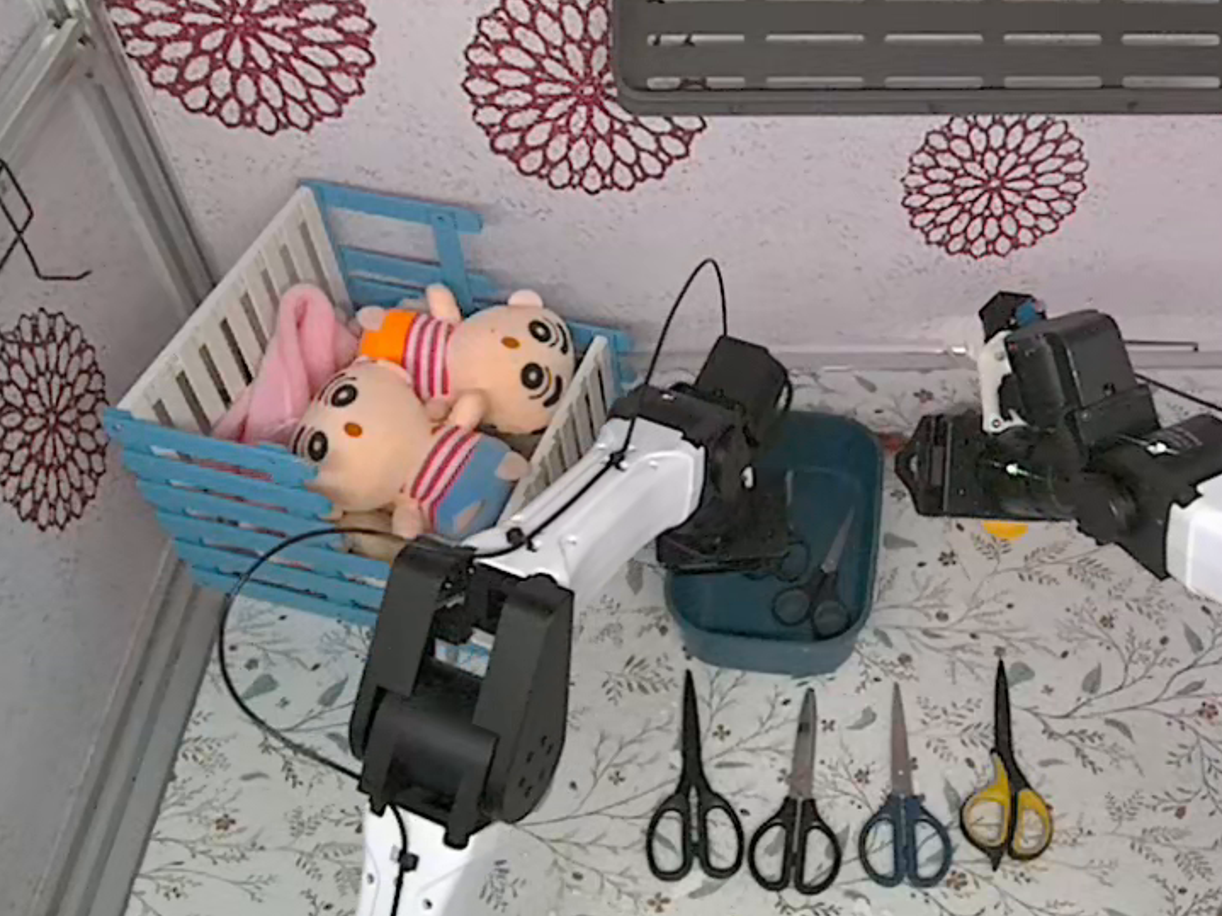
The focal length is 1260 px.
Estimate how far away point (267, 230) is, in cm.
105.5
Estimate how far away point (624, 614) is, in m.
1.055
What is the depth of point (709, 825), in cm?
93.4
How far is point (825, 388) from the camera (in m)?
1.225
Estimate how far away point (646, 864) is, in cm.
91.3
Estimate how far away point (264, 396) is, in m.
1.039
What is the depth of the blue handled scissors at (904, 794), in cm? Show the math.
Actual size ~ 13.6 cm
Opposite edges: (904, 706), (904, 881)
Size in the image = 881 - 706 = 175 px
Distance = focal length * actual size / size in the image = 1260 * 13.6 / 175 = 97.9 cm
